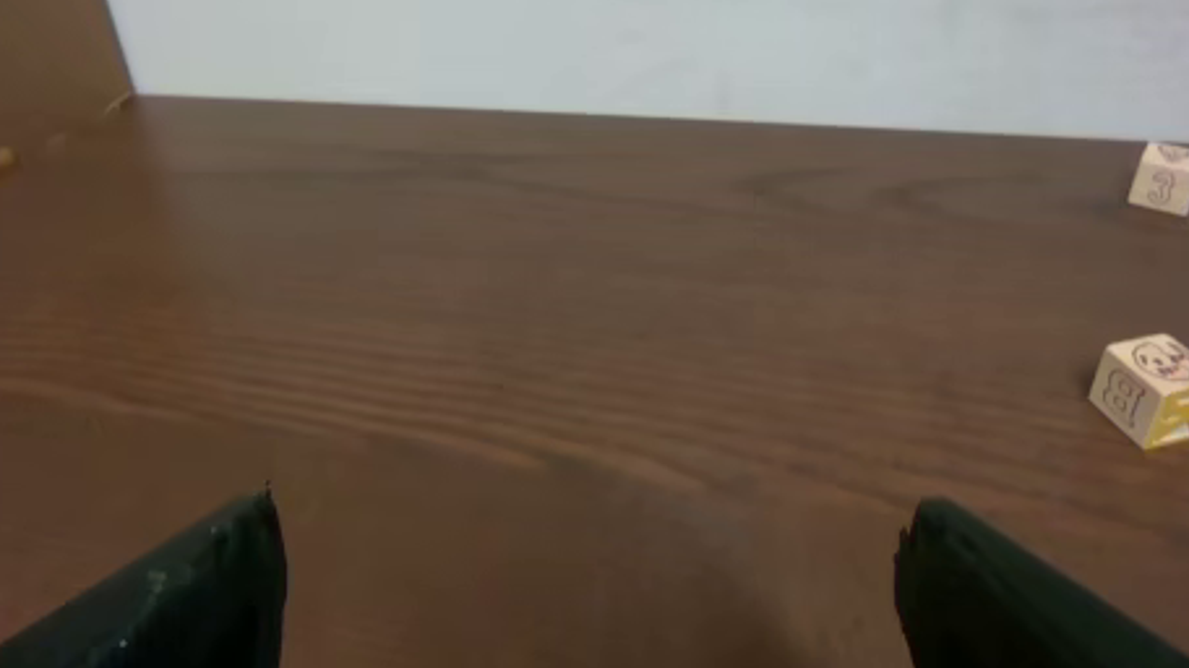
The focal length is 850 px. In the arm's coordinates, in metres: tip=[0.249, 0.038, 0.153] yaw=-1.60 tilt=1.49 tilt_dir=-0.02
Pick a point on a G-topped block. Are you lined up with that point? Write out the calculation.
G-topped block: at (1156, 392)
Spot straight below the gripper: below the image
Error right in the image ~ 0.206 m
Error up in the image ~ 0.176 m
Image right, in the arm's axes = (cos(yaw), sin(yaw)) = (cos(-1.60), sin(-1.60)) = (-0.029, -1.000)
Image up, in the arm's axes = (-sin(yaw), cos(yaw)) = (1.000, -0.029)
Move = error right * image right + error up * image up = 0.206 * (-0.029, -1.000) + 0.176 * (1.000, -0.029) = (0.170, -0.211) m
Goal = tip + move = (0.249, 0.038) + (0.170, -0.211) = (0.419, -0.173) m
Length of the move = sqrt(0.170**2 + (-0.211)**2) = 0.271 m
Lined up (within 0.02 m)? 0.271 >= 0.02, so no
